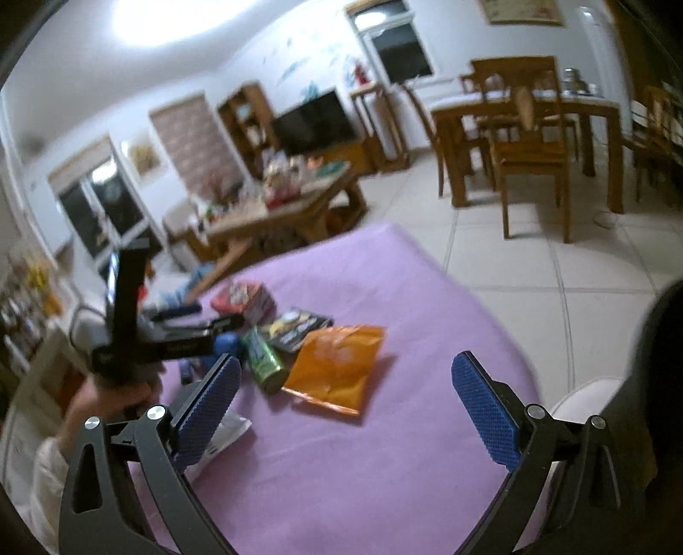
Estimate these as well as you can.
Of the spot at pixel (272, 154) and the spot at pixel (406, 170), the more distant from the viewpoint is the spot at pixel (272, 154).
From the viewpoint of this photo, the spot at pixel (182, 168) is 3.0 meters away.
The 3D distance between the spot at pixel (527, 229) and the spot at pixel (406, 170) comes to 1.8 meters.
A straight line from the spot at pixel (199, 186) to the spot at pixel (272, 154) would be 1.2 meters long.
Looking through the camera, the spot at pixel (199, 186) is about 3.3 meters away.
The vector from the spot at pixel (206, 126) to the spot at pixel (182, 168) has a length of 0.9 meters.
